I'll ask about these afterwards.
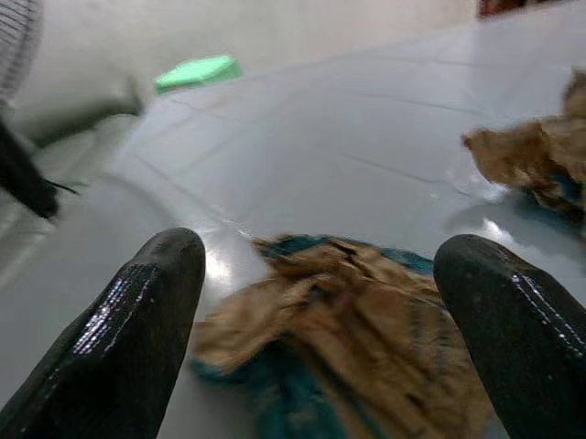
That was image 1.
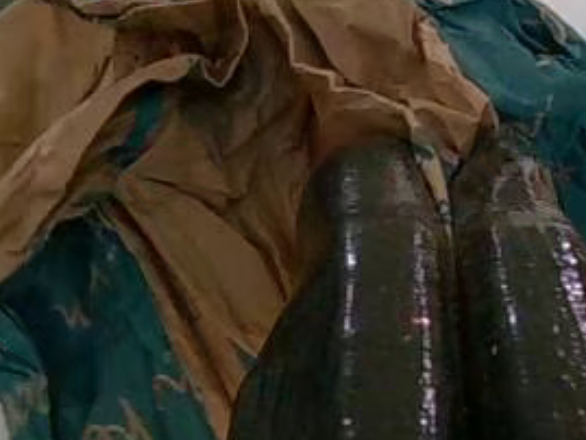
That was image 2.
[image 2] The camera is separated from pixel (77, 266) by 5.2 inches.
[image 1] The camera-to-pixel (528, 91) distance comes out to 13.1 inches.
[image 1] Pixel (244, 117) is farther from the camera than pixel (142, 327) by 15.3 inches.
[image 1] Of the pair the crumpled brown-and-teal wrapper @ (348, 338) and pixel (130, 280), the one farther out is the crumpled brown-and-teal wrapper @ (348, 338).
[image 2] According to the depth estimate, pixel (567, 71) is 4.5 inches from the camera.
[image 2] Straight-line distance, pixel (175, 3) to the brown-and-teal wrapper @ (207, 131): 0.7 inches.
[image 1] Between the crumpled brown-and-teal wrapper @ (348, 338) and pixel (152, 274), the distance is 3.6 inches.
